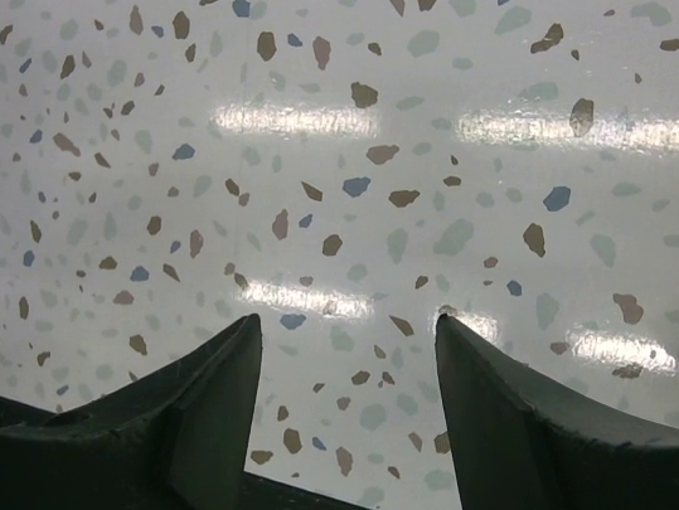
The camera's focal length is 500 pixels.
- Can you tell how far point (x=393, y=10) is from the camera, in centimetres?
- 30.1 cm.
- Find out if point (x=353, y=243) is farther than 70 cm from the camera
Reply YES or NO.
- NO.
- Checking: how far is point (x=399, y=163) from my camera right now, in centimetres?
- 30.8 cm.
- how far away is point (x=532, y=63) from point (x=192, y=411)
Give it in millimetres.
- 269 mm.
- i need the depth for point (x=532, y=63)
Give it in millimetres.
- 276 mm.
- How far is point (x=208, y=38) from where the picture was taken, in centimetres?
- 34.8 cm.
